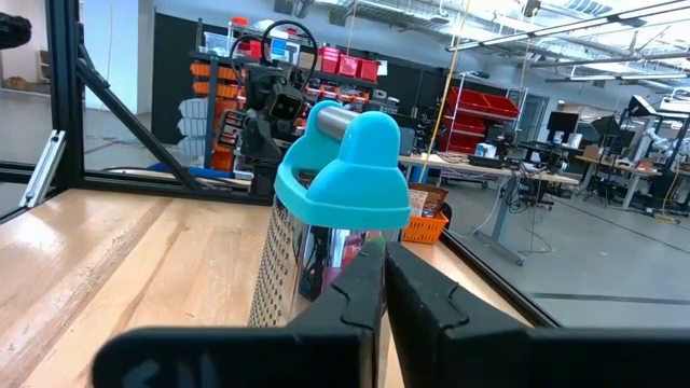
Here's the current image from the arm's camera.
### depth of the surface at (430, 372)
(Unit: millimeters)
Around 64 mm

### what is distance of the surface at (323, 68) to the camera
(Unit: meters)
Around 2.225 m

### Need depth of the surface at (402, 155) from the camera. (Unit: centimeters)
Around 238.3 cm

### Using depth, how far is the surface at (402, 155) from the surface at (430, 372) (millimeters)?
Around 2367 mm

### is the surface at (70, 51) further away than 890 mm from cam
No

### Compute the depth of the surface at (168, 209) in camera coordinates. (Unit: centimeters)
Around 64.2 cm

